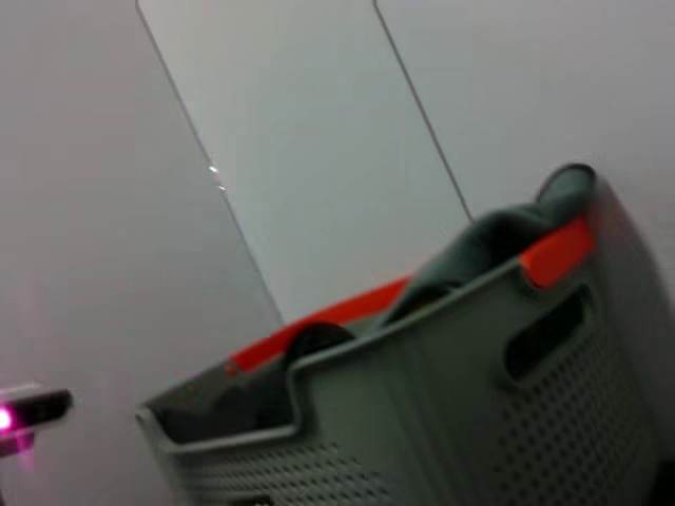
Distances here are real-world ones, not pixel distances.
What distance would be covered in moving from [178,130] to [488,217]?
1.861 ft

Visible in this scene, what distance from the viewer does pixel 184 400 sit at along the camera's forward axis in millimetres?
591

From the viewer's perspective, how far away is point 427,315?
13.75 inches

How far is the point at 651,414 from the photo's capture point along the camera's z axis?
1.684 ft

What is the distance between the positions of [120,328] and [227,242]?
0.609 feet

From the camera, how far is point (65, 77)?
805mm

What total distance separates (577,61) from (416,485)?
12.98 inches

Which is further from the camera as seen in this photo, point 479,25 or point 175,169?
point 175,169

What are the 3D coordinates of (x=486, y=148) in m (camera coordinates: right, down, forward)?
(0.125, -0.094, 0.562)

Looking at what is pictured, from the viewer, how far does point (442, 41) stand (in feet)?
1.836

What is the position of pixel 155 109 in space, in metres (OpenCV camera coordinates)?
(-0.255, -0.197, 0.868)

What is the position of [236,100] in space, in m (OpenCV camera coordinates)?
(-0.135, -0.193, 0.803)

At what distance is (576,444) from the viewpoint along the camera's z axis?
16.53 inches

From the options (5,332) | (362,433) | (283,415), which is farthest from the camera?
(5,332)

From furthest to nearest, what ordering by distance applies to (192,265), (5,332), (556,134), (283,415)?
(192,265), (5,332), (556,134), (283,415)

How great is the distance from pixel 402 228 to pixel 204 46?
0.360 m

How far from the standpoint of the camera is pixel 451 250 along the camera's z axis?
0.442 meters

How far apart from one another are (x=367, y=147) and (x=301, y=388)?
361 mm

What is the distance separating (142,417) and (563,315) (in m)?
0.344

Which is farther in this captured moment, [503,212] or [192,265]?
[192,265]

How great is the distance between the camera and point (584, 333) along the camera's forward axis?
453mm

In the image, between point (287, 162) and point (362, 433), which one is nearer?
point (362, 433)

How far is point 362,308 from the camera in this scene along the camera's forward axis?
725mm
